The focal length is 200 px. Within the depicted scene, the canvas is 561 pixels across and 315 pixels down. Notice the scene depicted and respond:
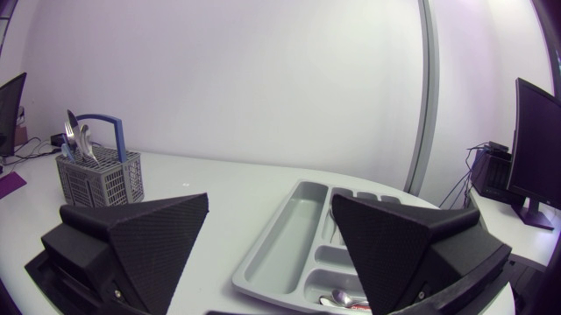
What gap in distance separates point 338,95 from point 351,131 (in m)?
0.16

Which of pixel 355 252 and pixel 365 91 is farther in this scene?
pixel 365 91

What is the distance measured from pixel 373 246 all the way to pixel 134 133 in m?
1.01

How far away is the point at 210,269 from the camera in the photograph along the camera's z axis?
25.8 cm

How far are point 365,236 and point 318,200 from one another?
462mm

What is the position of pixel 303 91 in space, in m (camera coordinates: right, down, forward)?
(0.124, -0.223, 0.765)

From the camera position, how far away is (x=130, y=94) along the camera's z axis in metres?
0.75

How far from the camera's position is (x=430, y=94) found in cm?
51.9

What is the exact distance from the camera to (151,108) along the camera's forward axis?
764mm

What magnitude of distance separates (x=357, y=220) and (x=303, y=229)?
0.35m

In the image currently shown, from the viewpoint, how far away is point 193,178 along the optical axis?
60.0 centimetres

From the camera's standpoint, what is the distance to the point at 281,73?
74.9 cm

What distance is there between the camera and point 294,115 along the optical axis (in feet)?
2.58

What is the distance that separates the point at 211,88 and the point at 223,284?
0.70 m

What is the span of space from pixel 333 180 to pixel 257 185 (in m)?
0.28

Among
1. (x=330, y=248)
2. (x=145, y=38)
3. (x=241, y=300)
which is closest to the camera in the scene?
(x=241, y=300)

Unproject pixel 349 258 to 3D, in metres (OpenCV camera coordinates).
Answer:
(0.125, 0.181, 0.270)

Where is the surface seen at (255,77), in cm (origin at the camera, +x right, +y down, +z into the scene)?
(-6.7, -27.7, 75.1)

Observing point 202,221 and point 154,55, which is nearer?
point 202,221

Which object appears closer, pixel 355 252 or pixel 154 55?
pixel 355 252

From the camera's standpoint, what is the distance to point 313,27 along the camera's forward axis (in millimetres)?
703

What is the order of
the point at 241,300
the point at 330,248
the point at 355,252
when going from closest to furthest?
the point at 355,252
the point at 241,300
the point at 330,248

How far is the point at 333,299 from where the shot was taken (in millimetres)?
208
